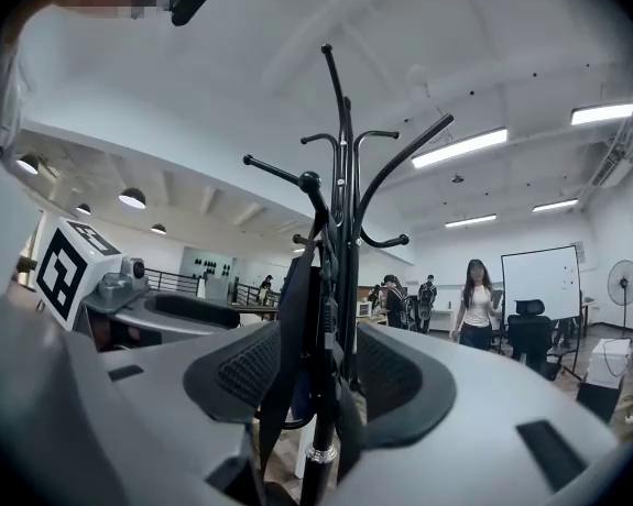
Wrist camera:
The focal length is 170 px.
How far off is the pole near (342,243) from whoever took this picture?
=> 0.23 metres.
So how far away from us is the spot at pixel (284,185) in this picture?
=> 1.92 metres.
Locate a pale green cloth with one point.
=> Can't see any pale green cloth.
